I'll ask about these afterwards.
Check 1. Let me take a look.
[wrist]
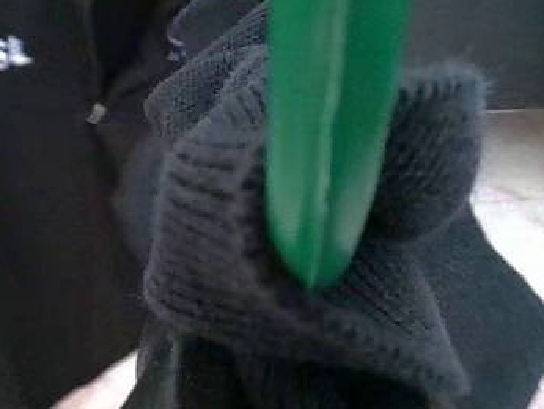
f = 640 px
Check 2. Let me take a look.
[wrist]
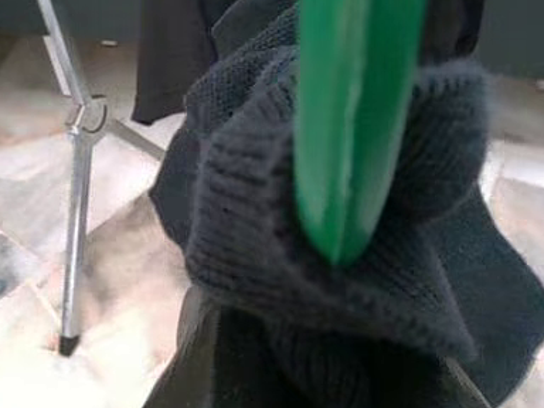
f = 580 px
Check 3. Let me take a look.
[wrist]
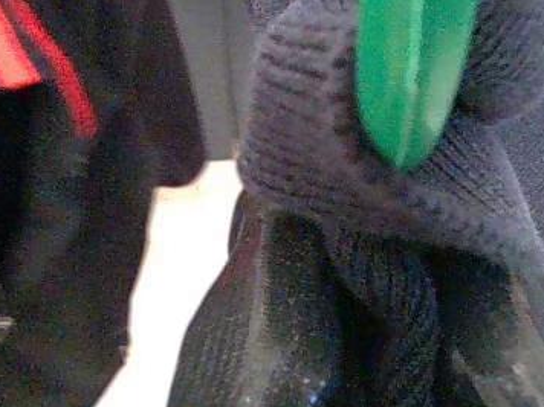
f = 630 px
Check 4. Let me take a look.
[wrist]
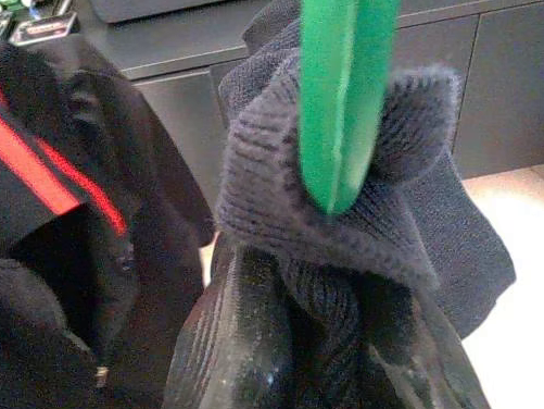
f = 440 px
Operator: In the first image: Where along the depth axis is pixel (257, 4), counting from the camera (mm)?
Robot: Measured from the camera, pixel (257, 4) is 136 millimetres away.
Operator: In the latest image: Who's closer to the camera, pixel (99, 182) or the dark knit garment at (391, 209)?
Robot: When pixel (99, 182) and the dark knit garment at (391, 209) are compared by distance to the camera, the closer is the dark knit garment at (391, 209).
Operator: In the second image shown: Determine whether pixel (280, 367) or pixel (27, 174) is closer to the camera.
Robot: Of pixel (27, 174) and pixel (280, 367), the one nearer the lens is pixel (280, 367).
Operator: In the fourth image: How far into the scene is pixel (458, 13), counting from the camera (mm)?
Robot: The scene depth at pixel (458, 13) is 580 millimetres.
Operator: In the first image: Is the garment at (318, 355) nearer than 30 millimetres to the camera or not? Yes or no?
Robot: No
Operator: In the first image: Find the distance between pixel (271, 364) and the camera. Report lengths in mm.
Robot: Pixel (271, 364) has a depth from the camera of 62 millimetres.
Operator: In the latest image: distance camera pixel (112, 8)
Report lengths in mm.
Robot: The camera is separated from pixel (112, 8) by 689 millimetres.
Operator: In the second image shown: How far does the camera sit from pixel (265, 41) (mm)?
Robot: The distance from the camera to pixel (265, 41) is 104 millimetres.
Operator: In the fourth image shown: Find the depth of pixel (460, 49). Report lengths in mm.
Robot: Along the camera's viewing axis, pixel (460, 49) is 614 millimetres out.
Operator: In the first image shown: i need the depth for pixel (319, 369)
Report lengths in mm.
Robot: Looking through the camera, pixel (319, 369) is about 62 millimetres away.
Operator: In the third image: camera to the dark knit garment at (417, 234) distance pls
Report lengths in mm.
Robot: Judging by eye, the dark knit garment at (417, 234) is 61 millimetres from the camera.
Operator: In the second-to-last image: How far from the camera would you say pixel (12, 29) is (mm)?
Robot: The camera sees pixel (12, 29) at a depth of 205 millimetres.
